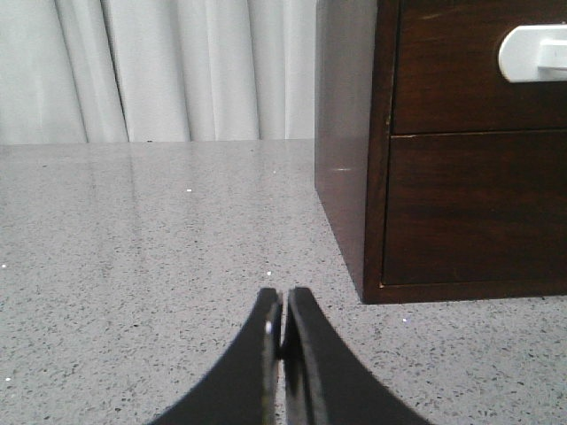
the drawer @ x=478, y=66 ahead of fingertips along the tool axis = 157 millimeters.
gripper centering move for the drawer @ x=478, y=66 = Right: 112 millimeters, then up: 52 millimeters.
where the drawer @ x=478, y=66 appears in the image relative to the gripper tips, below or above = Above.
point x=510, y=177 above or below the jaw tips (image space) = Above.
